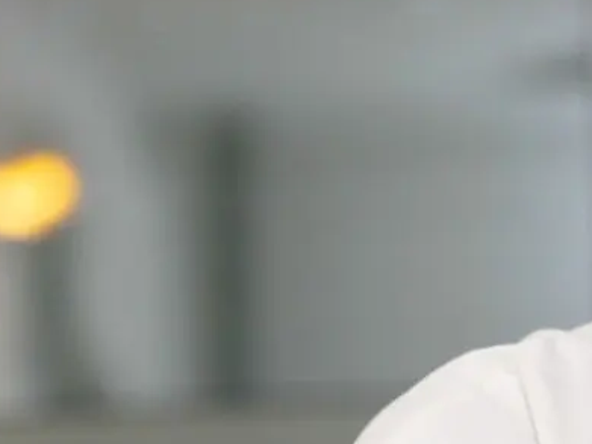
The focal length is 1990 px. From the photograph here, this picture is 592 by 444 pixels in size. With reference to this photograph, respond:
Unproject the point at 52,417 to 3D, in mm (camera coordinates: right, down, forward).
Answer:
(-329, 264, 2721)

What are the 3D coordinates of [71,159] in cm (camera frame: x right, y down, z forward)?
(-31, -9, 277)

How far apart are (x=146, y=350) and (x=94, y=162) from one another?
27 centimetres

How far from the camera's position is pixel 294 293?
9.06 ft

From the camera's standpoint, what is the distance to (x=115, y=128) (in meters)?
2.76

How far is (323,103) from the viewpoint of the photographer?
2.73m

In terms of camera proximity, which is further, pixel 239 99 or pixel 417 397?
pixel 239 99

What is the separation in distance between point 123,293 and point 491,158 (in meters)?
0.54

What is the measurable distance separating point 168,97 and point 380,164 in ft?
1.00

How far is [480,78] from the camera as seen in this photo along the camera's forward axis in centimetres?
270

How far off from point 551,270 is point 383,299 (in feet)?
0.77

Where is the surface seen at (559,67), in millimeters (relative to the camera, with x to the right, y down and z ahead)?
(355, -208, 2667)

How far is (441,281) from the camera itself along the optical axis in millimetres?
2722

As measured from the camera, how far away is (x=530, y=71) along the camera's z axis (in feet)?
8.80

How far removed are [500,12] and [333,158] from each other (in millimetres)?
304

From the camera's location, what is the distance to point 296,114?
8.99 feet

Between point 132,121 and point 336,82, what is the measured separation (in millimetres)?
287

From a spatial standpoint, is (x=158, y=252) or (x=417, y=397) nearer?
(x=417, y=397)

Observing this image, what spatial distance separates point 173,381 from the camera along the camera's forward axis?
275cm

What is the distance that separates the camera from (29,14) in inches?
109
